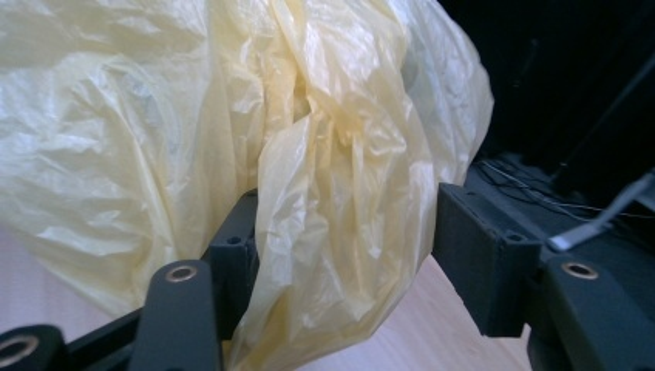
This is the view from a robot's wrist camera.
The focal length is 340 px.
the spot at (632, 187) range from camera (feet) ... 4.8
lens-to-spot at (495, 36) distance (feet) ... 4.3
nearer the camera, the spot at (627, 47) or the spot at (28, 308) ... spot at (28, 308)
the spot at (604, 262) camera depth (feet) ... 4.9
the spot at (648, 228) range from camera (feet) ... 5.2
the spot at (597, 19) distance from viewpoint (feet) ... 4.7
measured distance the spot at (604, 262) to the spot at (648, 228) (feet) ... 1.1
